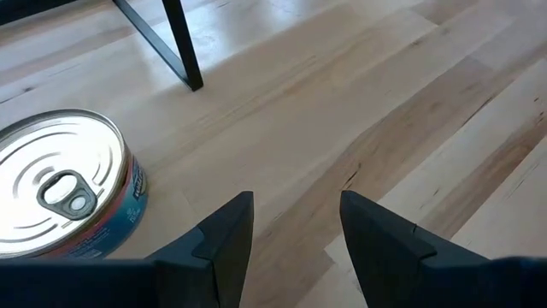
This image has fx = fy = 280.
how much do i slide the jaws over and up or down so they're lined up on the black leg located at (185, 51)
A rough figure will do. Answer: Left by 8 cm / up by 6 cm
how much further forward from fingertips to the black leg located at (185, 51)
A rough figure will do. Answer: 12 cm
